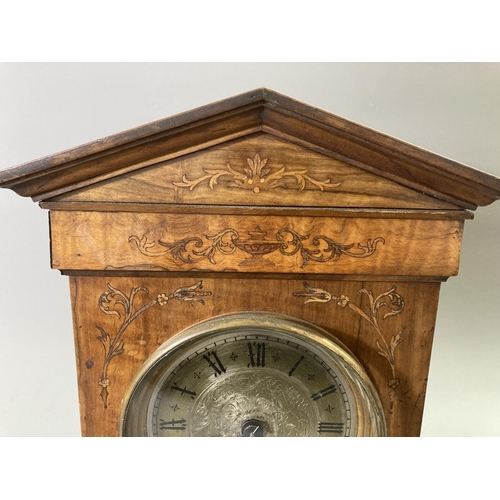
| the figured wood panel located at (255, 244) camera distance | 427mm |
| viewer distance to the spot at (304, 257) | 429mm |
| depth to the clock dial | 461mm |
